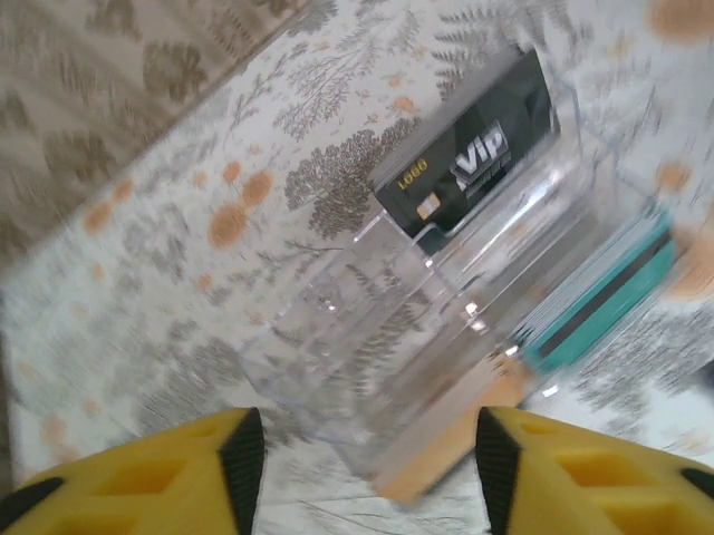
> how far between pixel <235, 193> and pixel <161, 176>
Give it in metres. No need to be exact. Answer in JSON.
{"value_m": 0.11}
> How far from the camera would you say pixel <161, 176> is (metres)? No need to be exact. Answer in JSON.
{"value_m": 0.44}
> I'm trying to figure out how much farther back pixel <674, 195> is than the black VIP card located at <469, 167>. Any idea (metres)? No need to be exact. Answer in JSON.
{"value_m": 0.05}
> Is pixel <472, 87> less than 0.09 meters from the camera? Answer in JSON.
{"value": false}
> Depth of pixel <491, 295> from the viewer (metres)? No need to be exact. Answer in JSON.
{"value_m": 0.27}
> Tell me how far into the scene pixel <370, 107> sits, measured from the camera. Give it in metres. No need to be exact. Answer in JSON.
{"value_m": 0.36}
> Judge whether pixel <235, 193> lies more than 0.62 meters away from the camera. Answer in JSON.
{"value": false}
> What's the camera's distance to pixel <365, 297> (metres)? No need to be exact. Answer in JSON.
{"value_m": 0.30}
